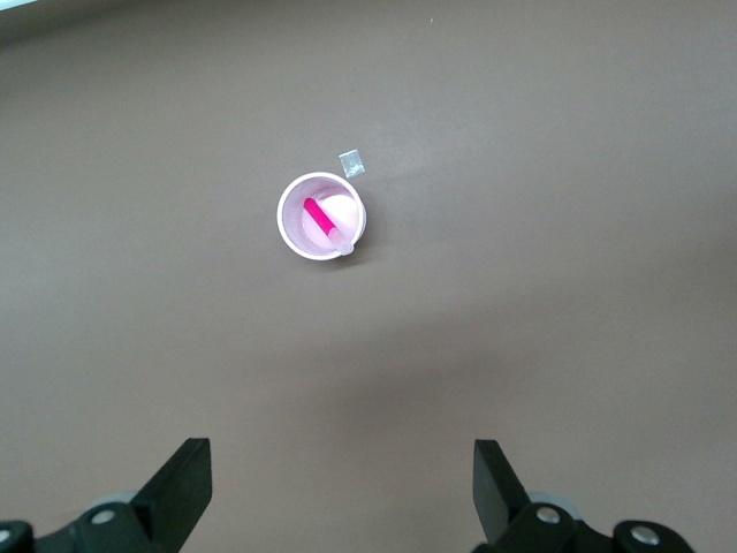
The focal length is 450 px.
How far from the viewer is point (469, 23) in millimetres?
526

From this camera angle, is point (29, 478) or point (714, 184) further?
point (29, 478)

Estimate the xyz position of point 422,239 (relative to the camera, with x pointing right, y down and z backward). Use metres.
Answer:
(0.062, -0.053, -0.556)

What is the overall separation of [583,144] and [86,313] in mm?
670

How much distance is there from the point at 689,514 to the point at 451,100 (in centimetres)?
60.9

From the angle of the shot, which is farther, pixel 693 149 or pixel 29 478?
pixel 29 478

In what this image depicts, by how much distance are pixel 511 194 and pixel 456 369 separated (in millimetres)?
229

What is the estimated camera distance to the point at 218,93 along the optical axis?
0.550m

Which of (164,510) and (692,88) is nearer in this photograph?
(164,510)

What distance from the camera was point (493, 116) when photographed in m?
0.536

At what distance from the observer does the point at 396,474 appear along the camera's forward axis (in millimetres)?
591

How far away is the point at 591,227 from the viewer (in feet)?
1.782

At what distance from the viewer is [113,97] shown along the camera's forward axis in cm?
55.8

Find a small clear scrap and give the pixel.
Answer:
(351, 165)

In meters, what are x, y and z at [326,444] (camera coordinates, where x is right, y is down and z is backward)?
(-0.061, 0.216, -0.591)

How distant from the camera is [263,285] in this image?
1.880ft

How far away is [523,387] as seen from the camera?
1.866ft

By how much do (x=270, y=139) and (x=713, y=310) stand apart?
0.587 metres
